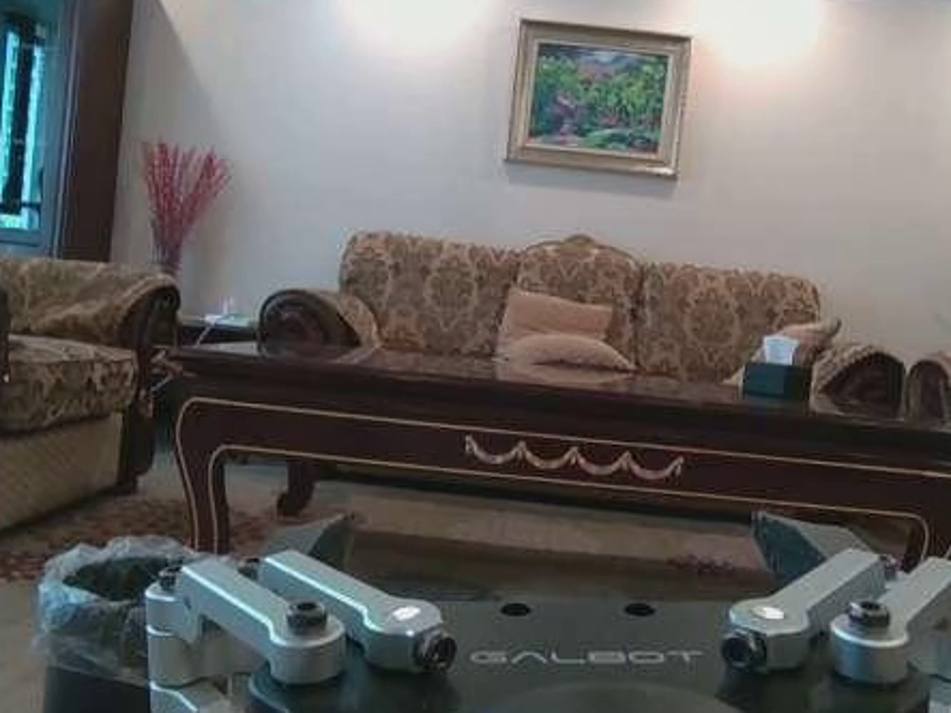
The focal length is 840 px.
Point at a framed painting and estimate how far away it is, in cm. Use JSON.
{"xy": [600, 93], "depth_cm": 385.9}
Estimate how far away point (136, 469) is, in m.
2.504
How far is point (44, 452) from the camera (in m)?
2.020
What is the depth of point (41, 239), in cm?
351.2
